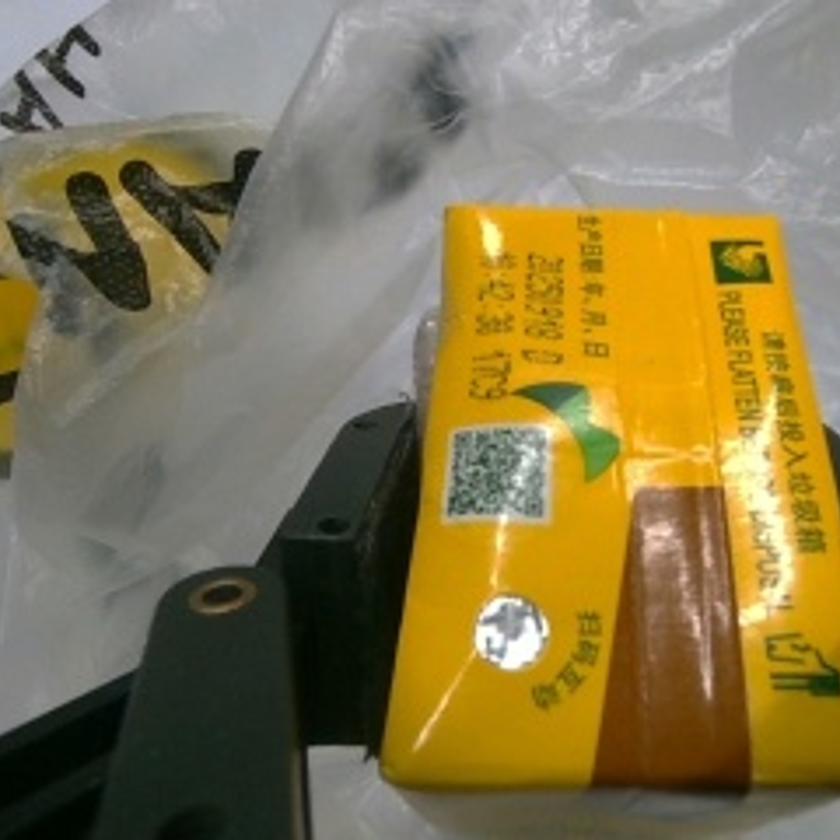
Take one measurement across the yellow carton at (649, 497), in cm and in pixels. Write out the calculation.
Physical span ≈ 4.2 cm
Opposite edges: (425, 497), (834, 497)
Apparent span = 834 - 425 = 409 px
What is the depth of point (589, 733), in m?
0.067
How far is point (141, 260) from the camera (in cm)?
12.0
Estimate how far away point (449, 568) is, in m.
0.075
